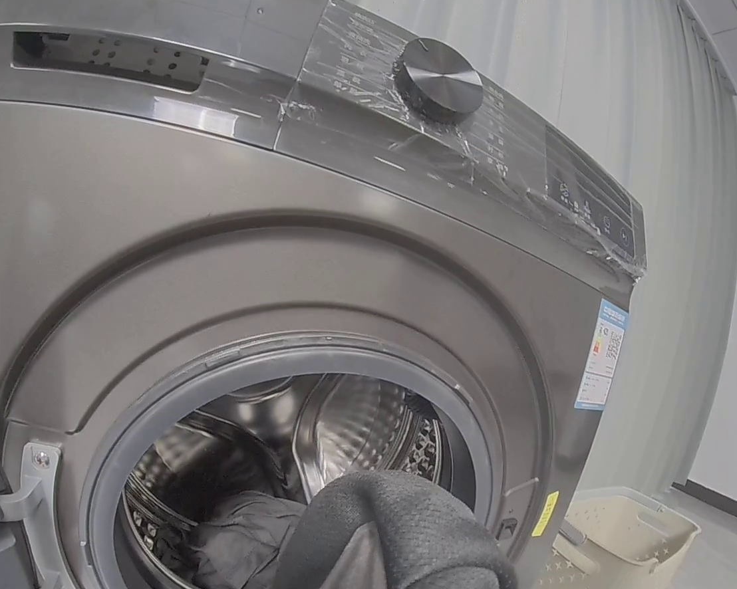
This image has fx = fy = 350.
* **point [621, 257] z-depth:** 292 millimeters
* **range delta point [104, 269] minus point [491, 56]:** -605 millimeters
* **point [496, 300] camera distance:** 246 millimeters
